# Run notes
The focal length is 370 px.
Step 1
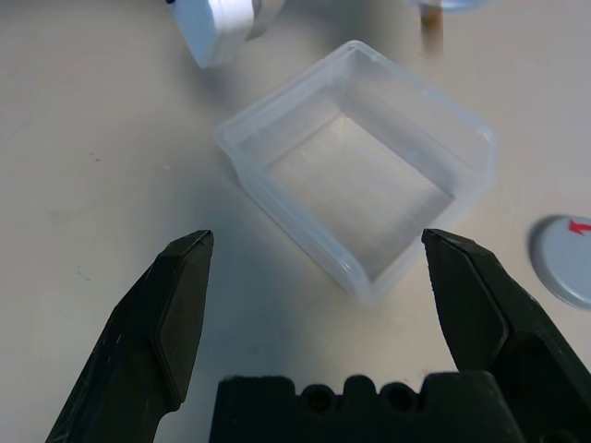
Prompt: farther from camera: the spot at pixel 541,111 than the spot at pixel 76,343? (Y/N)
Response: Y

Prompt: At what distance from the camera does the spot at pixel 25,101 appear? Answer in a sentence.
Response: Its depth is about 0.254 metres.

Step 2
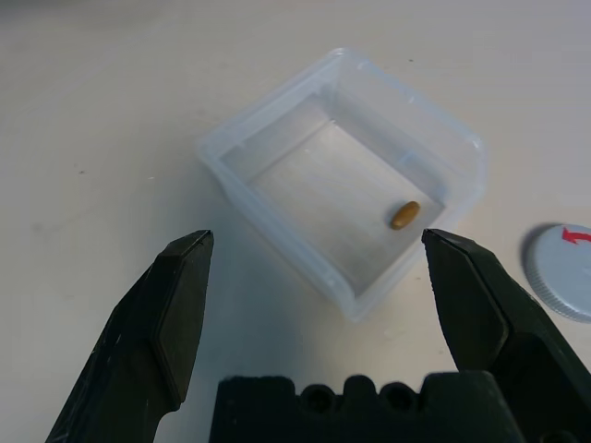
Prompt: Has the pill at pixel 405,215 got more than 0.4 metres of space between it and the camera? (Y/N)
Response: N

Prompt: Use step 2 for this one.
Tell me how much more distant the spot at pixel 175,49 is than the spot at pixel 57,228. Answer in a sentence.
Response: The spot at pixel 175,49 is 0.072 metres farther back.

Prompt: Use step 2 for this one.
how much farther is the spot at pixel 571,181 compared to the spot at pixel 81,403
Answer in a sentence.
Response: Depth difference is 0.158 metres.

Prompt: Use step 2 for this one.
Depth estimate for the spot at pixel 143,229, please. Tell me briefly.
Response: 0.208 metres or so.

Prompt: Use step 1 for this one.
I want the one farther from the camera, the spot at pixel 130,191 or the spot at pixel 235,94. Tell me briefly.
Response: the spot at pixel 235,94

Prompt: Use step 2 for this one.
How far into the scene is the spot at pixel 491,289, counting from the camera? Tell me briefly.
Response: 0.087 metres from the camera.

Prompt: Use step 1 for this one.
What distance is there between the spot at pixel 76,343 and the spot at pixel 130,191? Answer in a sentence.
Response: They're about 0.090 metres apart.

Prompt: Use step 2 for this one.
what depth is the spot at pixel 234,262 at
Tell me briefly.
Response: Maybe 0.199 metres.

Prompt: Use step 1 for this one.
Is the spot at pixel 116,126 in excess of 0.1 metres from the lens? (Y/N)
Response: Y

